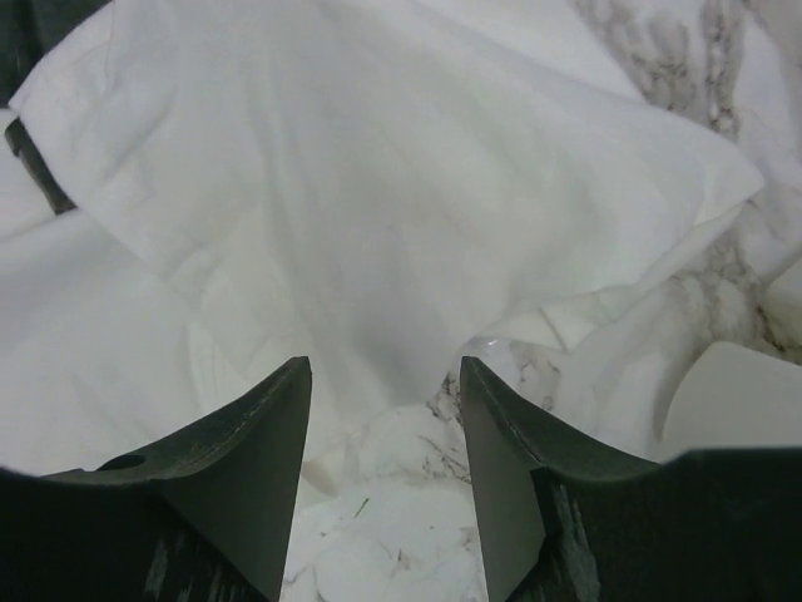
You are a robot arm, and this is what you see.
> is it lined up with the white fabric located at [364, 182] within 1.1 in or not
Yes
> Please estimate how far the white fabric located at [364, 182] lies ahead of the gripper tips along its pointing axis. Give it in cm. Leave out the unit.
8.2
